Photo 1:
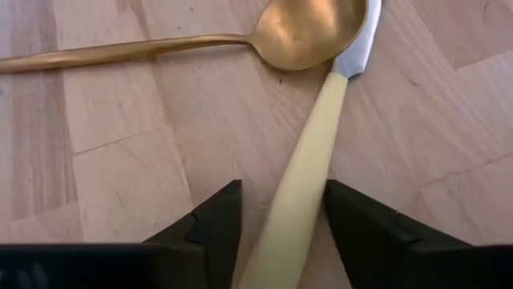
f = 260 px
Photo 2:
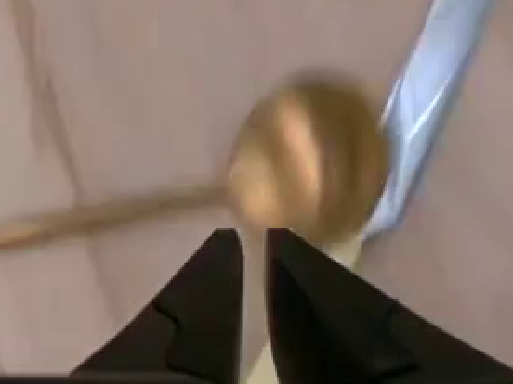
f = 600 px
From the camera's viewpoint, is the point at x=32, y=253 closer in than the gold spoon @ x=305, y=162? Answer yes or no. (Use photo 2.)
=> no
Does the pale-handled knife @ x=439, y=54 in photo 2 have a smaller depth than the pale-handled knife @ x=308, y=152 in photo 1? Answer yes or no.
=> no
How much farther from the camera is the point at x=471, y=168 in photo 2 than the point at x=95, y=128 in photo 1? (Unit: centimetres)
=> 7.8 centimetres
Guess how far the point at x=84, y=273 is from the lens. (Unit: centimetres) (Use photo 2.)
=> 20.2 centimetres
